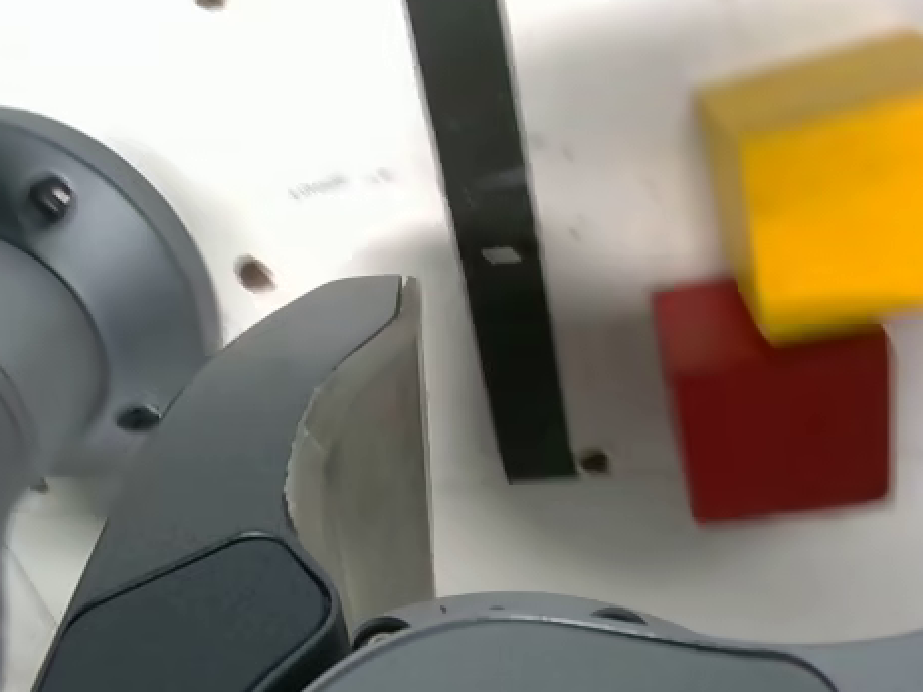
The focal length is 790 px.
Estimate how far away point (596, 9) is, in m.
0.158
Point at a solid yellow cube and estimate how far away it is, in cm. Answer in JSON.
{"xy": [855, 159], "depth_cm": 12.8}
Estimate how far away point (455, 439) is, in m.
0.218
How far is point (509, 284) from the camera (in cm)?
19.2
